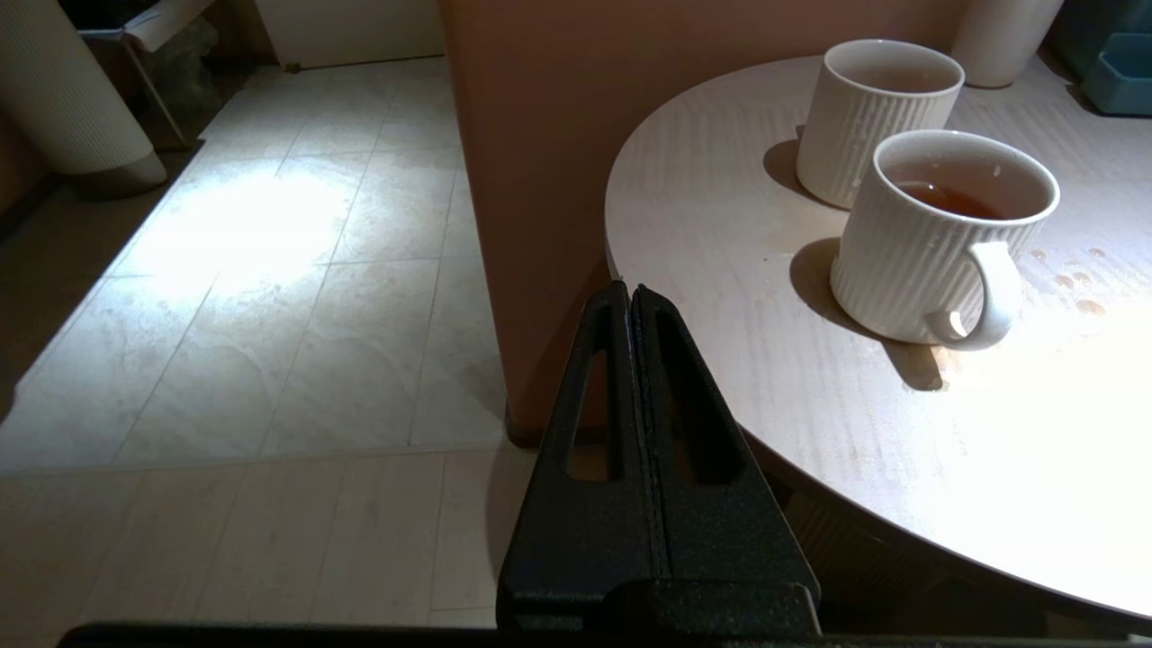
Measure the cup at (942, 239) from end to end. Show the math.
Physical size ≈ 12.6 cm
Opposite edges: (905, 341), (980, 136)
Size in pixels = √((980 - 905)² + (341 - 136)²) = 218 px
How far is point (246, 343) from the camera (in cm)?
144.0
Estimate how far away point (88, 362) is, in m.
1.428
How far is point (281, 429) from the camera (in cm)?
126.0
